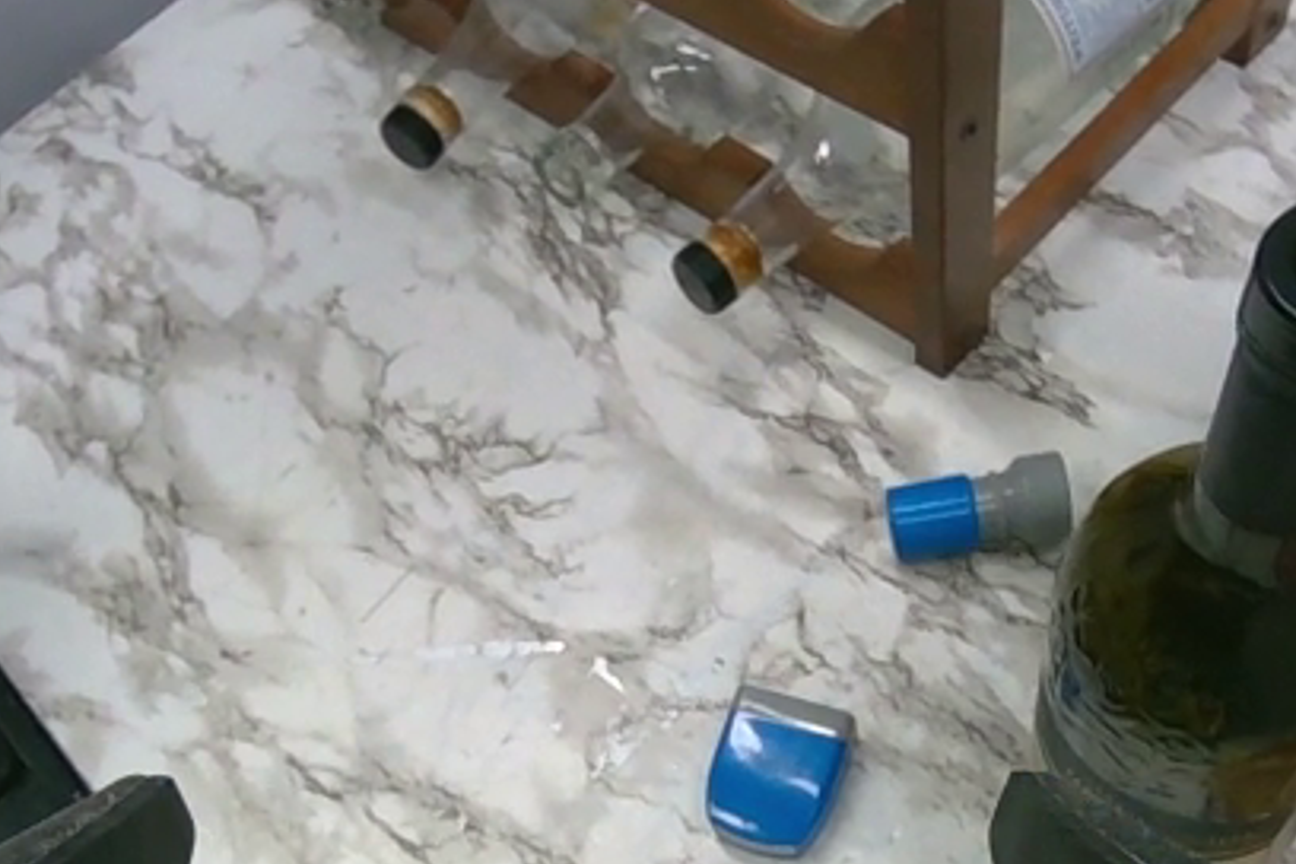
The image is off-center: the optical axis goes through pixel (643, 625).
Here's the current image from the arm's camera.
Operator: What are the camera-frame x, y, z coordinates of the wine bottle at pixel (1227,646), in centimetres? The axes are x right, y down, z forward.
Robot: (11.4, 0.4, 26.9)
